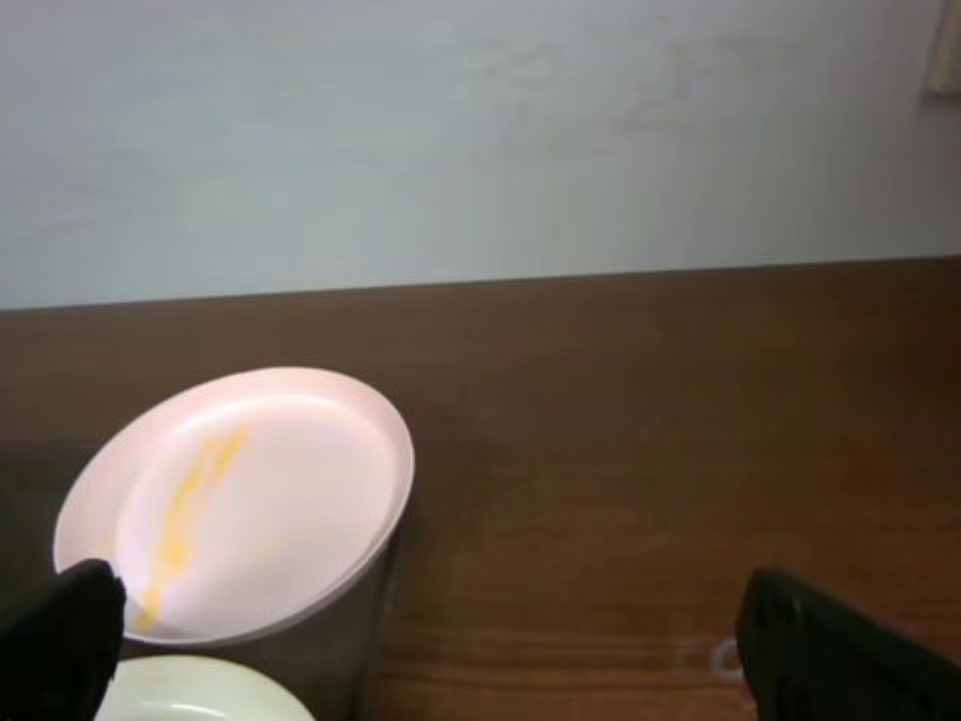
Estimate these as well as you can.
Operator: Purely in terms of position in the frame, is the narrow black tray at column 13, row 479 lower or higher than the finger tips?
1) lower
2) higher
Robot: 2)
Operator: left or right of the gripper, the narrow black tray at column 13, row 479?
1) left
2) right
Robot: 1)
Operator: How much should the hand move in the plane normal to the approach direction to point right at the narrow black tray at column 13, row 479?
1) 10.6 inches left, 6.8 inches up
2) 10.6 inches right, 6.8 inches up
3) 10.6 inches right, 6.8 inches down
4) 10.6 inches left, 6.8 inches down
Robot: 4)
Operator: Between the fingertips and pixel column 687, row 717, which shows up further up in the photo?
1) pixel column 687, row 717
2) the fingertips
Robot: 2)
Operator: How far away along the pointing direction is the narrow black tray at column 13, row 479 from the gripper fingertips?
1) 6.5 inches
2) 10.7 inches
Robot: 2)
